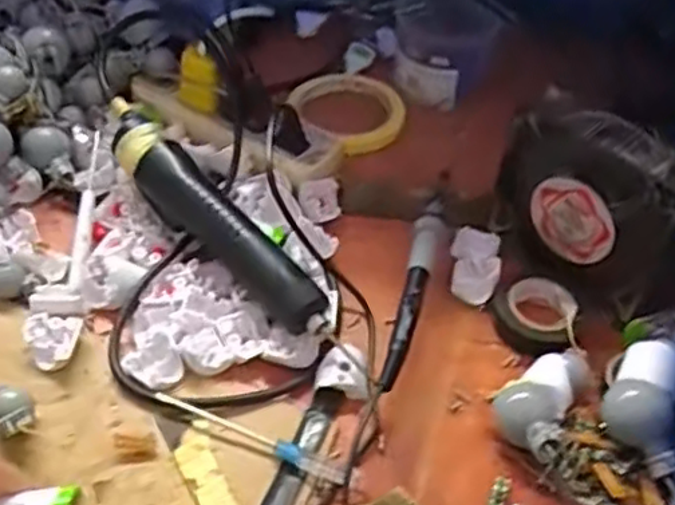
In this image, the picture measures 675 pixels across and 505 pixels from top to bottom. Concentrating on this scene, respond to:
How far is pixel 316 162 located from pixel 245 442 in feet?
0.76

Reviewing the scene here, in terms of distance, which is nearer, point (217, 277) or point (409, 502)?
point (409, 502)

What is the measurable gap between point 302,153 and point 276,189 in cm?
6.0

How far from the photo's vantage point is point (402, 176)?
2.083 ft

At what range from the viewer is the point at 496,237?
0.57 metres

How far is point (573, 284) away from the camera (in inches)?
20.79

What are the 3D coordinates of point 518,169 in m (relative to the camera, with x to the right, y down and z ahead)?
(0.122, -0.056, 0.529)

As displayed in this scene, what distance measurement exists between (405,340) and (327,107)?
29.6 centimetres

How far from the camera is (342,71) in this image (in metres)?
0.74

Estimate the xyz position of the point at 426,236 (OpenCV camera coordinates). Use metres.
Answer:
(0.061, -0.011, 0.533)

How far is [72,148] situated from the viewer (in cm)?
60.6

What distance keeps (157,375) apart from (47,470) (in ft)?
0.26

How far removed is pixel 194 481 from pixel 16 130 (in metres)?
0.33

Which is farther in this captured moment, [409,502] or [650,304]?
[650,304]

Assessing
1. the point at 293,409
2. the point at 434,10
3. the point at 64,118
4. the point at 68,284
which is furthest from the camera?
the point at 434,10

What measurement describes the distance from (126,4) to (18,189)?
17.3cm

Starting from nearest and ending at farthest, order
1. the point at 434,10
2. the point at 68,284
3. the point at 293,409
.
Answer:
1. the point at 293,409
2. the point at 68,284
3. the point at 434,10

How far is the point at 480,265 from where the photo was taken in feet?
1.79

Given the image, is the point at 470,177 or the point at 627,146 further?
the point at 470,177

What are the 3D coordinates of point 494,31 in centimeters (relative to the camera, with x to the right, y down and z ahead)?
(13.5, -19.0, 67.6)

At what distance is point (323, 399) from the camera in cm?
46.9

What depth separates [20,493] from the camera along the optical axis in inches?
16.01

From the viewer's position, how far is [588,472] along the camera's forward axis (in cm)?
43.4
